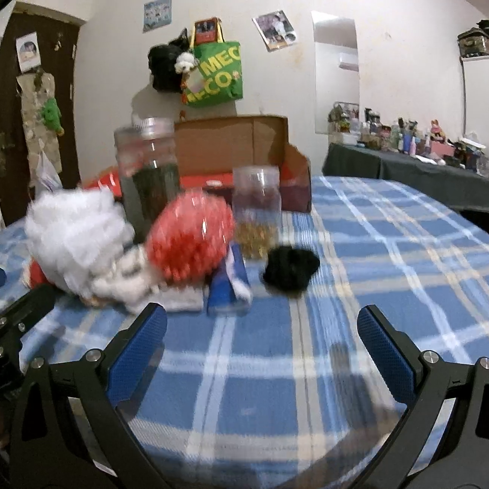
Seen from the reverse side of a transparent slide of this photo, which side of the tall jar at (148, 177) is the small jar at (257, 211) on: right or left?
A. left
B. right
A. left

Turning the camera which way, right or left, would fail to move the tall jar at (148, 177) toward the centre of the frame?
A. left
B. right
B. right

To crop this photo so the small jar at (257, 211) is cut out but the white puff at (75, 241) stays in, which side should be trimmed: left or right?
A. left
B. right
B. right

